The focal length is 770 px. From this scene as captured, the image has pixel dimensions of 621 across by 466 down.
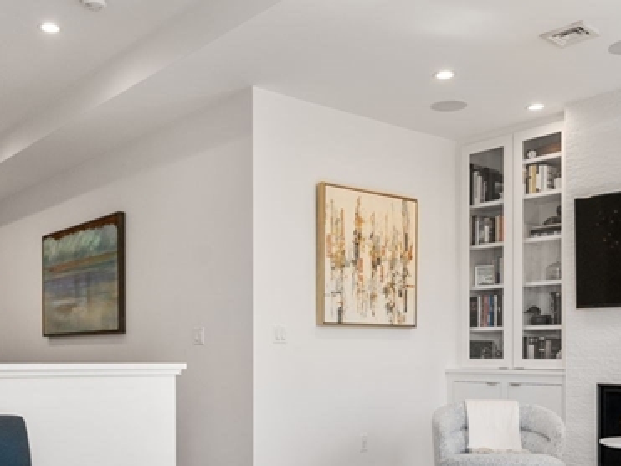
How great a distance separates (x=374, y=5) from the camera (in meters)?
3.91

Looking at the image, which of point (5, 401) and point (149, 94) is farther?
point (149, 94)

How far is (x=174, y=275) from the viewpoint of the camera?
18.3ft

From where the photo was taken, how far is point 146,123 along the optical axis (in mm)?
5713

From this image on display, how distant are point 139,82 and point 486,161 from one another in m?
2.80

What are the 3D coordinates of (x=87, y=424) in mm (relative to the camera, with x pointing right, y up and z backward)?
(-1021, -882, -3394)

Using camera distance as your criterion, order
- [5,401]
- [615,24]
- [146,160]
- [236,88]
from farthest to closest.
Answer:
[146,160] → [236,88] → [615,24] → [5,401]

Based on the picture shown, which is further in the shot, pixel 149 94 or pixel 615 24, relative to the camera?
pixel 149 94

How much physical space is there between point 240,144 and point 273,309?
1082 mm

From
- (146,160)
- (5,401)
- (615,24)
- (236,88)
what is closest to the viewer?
(5,401)

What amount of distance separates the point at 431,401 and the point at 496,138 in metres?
2.08

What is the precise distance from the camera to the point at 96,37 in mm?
4799

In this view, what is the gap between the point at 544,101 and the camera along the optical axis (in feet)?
17.7

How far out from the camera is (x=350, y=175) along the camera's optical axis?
5571 mm

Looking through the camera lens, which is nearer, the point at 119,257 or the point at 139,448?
the point at 139,448

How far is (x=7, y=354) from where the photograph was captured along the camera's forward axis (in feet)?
26.4

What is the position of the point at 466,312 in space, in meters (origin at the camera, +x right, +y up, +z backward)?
(1.23, -0.66, -6.15)

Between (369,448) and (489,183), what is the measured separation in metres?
2.28

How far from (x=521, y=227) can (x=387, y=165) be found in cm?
109

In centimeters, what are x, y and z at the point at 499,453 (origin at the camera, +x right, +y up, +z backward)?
(107, -126, -429)

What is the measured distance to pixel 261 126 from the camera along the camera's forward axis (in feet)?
16.6

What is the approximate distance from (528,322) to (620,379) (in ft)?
2.89

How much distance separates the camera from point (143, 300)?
592 centimetres
